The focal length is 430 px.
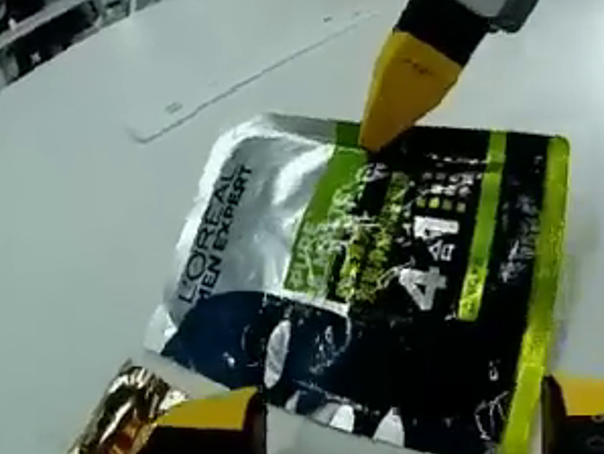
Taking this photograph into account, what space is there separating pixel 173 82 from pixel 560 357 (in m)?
0.396

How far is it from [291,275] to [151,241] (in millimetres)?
106

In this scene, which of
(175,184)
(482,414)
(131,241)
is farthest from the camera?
(175,184)

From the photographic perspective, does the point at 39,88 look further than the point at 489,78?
Yes

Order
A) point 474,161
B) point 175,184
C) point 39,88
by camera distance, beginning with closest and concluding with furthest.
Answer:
point 474,161 < point 175,184 < point 39,88

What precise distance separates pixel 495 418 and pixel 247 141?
0.153 meters

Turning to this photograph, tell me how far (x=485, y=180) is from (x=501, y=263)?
1.25 inches

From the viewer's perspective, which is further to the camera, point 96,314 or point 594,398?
point 96,314

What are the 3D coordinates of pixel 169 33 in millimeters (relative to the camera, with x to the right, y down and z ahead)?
(-204, -268, 559)

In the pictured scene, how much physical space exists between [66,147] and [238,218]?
0.903 ft

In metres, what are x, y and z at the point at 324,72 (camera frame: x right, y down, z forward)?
(0.015, -0.125, 0.336)

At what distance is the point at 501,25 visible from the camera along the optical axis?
13.8 centimetres

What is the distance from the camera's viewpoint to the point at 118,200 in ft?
0.891

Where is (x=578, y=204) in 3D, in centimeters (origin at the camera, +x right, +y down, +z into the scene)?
(13.1, -0.9, 17.5)

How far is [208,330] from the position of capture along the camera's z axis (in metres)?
0.175

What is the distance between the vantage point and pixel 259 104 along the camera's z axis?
1.049 ft

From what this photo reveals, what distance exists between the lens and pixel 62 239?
0.259 meters

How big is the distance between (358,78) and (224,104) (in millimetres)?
110

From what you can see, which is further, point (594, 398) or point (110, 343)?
point (110, 343)

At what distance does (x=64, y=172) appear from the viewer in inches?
12.84

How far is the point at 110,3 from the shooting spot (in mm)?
2631

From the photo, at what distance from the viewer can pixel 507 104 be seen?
248 millimetres

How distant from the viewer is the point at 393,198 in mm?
157
